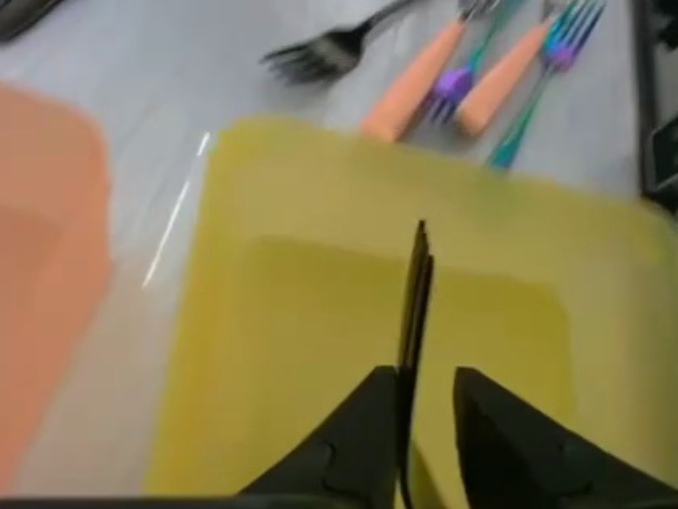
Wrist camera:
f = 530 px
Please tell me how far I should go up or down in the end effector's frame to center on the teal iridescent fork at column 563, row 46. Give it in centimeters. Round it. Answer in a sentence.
Jog 9 centimetres up.
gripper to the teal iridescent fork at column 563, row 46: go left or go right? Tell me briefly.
Should be right.
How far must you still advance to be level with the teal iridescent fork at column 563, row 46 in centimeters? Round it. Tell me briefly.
Approximately 27 centimetres.
